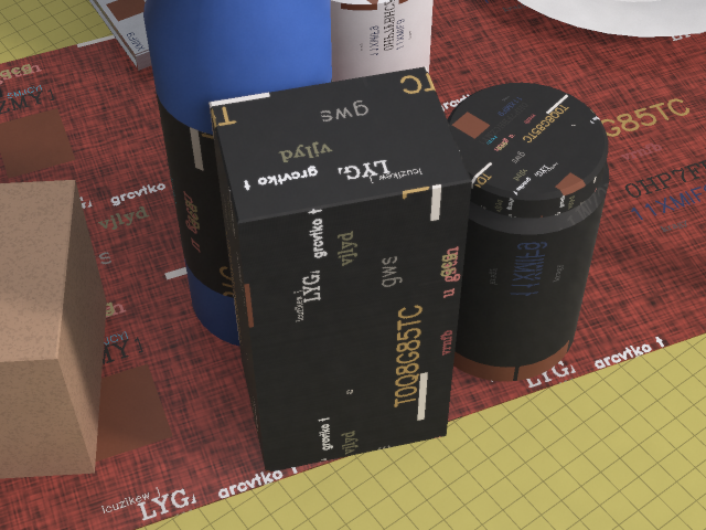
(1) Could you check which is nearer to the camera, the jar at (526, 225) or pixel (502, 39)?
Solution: jar at (526, 225)
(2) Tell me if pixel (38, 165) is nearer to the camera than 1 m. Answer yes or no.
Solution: yes
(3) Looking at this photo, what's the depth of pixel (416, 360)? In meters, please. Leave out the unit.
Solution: 0.548
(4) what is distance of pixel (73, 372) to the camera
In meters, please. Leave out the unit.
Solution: 0.552
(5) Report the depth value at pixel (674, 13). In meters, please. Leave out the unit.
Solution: 0.779
